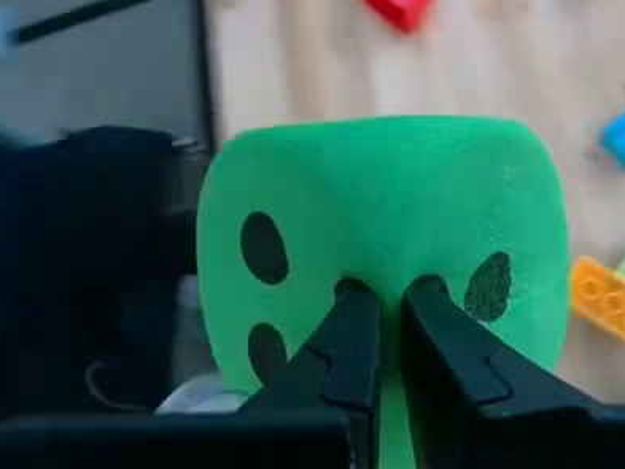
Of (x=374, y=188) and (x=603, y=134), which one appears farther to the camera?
(x=603, y=134)

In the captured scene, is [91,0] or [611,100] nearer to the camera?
[611,100]

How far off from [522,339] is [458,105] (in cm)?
30.4

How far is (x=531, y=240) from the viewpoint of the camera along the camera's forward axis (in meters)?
0.122

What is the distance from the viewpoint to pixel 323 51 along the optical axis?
441mm

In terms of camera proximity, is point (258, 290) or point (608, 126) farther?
point (608, 126)

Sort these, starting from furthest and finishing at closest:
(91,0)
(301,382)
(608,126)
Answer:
(91,0)
(608,126)
(301,382)

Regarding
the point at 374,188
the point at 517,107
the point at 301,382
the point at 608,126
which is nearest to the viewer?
the point at 301,382

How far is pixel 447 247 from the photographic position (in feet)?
0.349

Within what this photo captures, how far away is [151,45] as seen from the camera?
4.574ft

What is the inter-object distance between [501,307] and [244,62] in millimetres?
401

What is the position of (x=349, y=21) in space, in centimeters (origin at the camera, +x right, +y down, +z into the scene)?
(3.2, -18.3, 43.9)

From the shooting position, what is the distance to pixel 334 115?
16.71 inches

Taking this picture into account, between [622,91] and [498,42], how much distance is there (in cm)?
9.9

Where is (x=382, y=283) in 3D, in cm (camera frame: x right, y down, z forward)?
(1.4, 0.9, 9.9)

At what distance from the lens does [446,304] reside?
0.292 ft

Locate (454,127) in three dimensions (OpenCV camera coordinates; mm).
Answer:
(31, -23, 110)

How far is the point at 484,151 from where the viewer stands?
0.367 ft

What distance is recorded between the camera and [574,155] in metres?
0.356

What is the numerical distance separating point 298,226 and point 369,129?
0.087 feet

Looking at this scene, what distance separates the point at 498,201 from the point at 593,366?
0.889 ft

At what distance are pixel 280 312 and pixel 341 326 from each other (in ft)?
0.151

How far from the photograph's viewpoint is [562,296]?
0.131m
